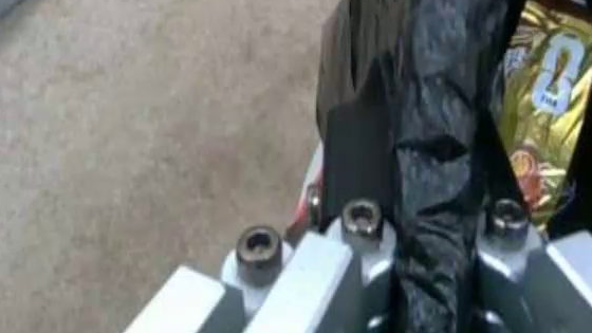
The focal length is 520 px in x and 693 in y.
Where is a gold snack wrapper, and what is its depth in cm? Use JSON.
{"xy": [560, 40], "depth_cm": 24.7}
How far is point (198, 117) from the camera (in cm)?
48.4
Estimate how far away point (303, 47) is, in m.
0.535
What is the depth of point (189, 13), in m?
0.536
